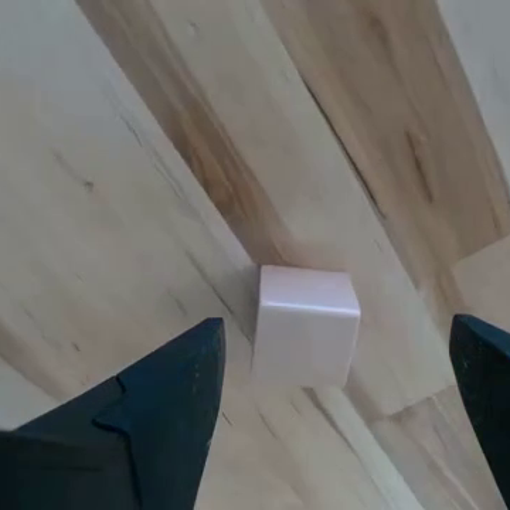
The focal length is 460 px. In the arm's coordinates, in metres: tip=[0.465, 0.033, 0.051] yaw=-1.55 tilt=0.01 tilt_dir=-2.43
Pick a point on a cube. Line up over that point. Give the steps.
Cube: pixel (308, 326)
Where the gripper would land: (329, 252)
Offset right in the image ≈ -0.008 m
Offset up in the image ≈ -0.013 m
Image right, in the arm's axes = (cos(yaw), sin(yaw)) = (cos(-1.55), sin(-1.55)) = (0.021, -1.000)
Image up, in the arm's axes = (-sin(yaw), cos(yaw)) = (1.000, 0.021)
Move = offset right × image right + offset up × image up = -0.008 × (0.021, -1.000) + (-0.013) × (1.000, 0.021) = (-0.013, 0.008) m
New position = tip + move = (0.465, 0.033) + (-0.013, 0.008) = (0.452, 0.041) m
Length of the move = √((-0.013)² + 0.008²) = 0.015 m
Lined up to begin with (within 0.02 m)? 0.015 < 0.02, so yes
